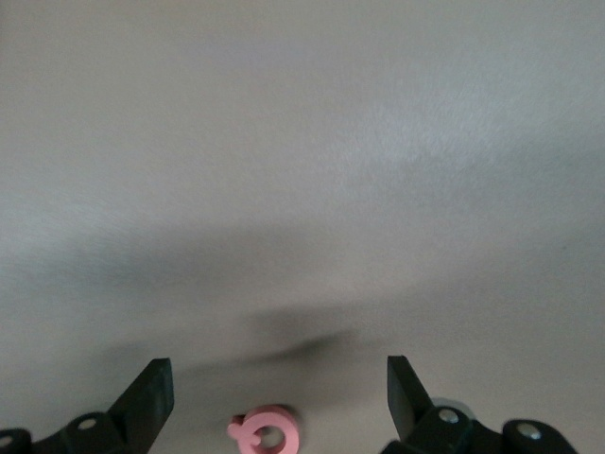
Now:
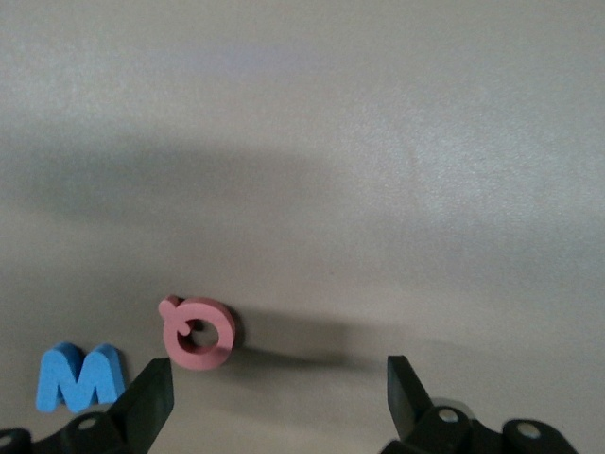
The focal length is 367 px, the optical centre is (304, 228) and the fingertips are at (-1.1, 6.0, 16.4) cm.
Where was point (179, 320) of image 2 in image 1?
[248, 434]
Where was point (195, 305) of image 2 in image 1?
[255, 416]
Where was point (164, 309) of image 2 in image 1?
[233, 431]
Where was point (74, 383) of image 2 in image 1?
out of view
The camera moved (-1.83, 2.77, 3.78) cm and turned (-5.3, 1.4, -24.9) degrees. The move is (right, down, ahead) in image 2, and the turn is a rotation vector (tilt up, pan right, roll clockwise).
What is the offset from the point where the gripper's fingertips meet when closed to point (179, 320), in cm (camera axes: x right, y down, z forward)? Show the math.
Match in image 1: (248, 434)
Lens distortion: small, but the parallax is too slight for a reliable depth
Depth ≈ 16.5 cm
Right of the camera = (x − centre x) × depth / focal length = (179 − 304) × 16.5 / 367 = -5.6 cm
Down from the camera = (y − centre y) × depth / focal length = (320 − 228) × 16.5 / 367 = 4.1 cm
From the fingertips = (right, down, depth) − fingertips = (-5.6, 4.1, 16.5) − (-1.1, 6.0, 16.4) = (-4.5, -1.9, 0.1) cm
Between the fingers? no
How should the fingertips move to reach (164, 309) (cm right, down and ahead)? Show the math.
Match in image 1: (233, 431)
Lens distortion: small
Without the rotation = (233, 431) rotated by (5.3, -1.4, 24.9) degrees = (158, 343)
Parallax in y = 343 − 309 = 34 px
Pixels from centre = 343 − 228 = 115 px
Depth = (focal length × move down − pixels from centre × move ahead) / parallax = (367 × 2.77 − 115 × 3.78) / 34 = (1016.59 − 434.7) / 34 = 581.89 / 34 = 17.1 cm
Right of the camera = (x − centre x) × depth / focal length = (164 − 304) × 17.1 / 367 = -6.5 cm
Down from the camera = (y − centre y) × depth / focal length = (309 − 228) × 17.1 / 367 = 3.8 cm
From the fingertips = (right, down, depth) − fingertips = (-6.5, 3.8, 17.1) − (-1.1, 6.0, 16.4) = (-5.4, -2.2, 0.7) cm
Between the fingers? no
